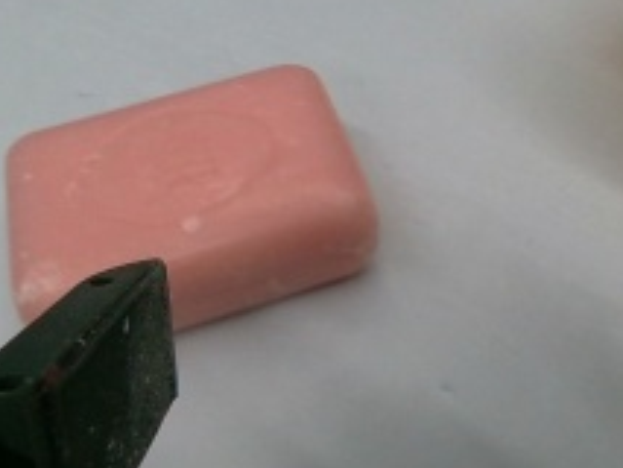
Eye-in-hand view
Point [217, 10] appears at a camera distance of 220 millimetres.
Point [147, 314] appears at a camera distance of 88 millimetres.
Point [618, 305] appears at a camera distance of 140 millimetres.
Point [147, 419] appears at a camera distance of 86 millimetres.
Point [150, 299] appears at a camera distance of 89 millimetres.
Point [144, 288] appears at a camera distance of 87 millimetres.
